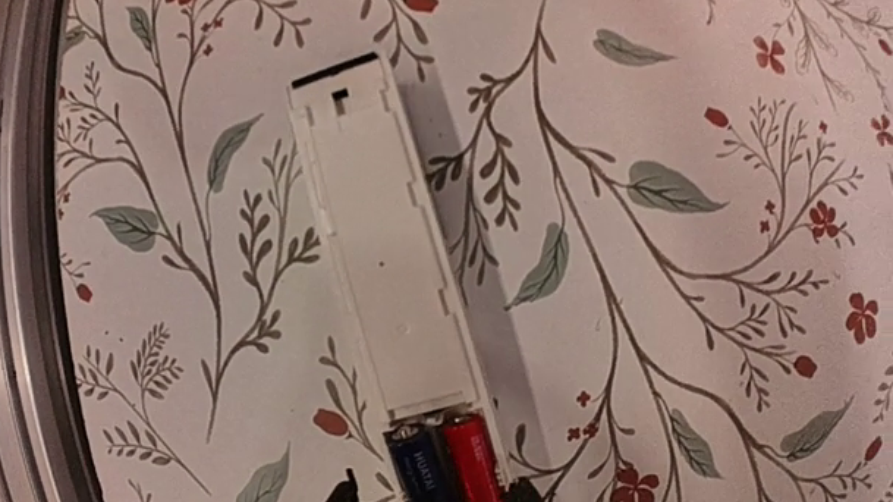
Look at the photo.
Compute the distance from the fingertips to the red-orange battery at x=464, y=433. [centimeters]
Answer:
2.1
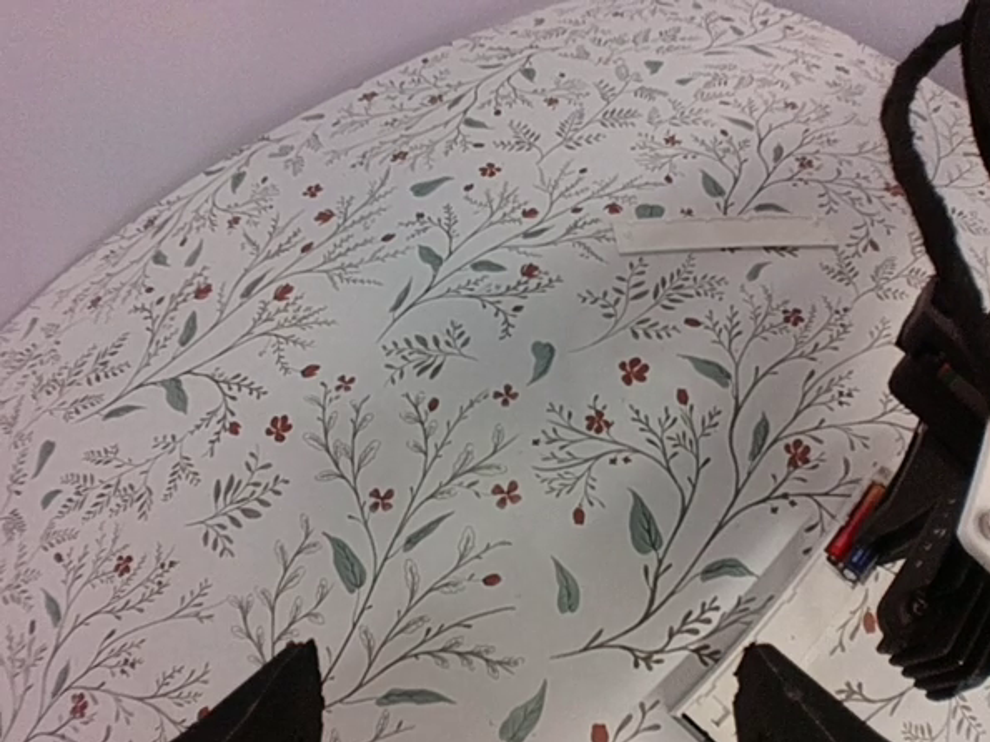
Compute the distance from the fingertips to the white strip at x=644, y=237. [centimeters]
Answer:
30.0
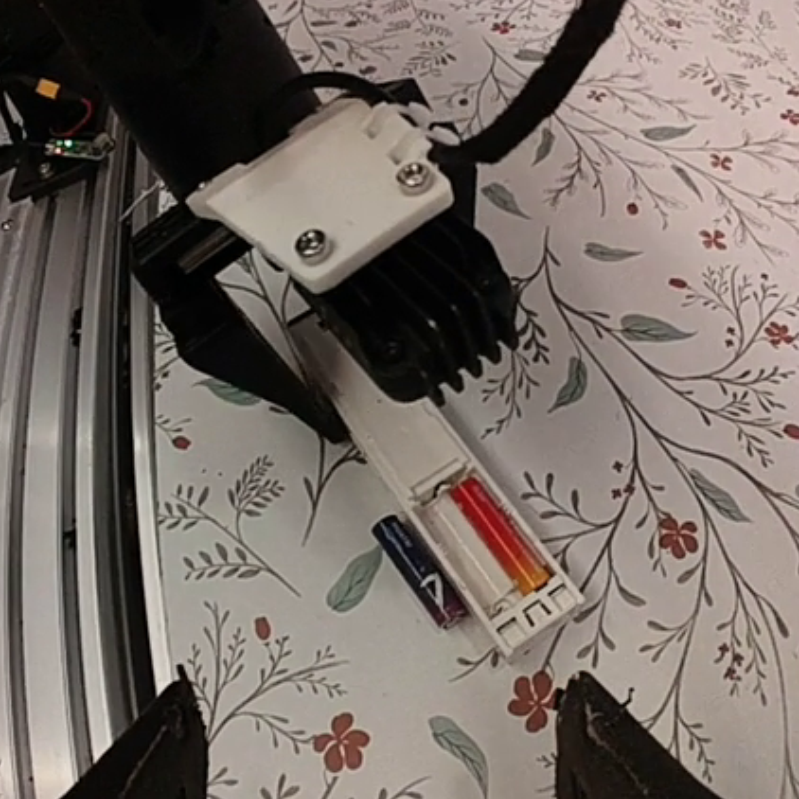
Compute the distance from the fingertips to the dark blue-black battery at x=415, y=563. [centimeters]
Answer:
11.3
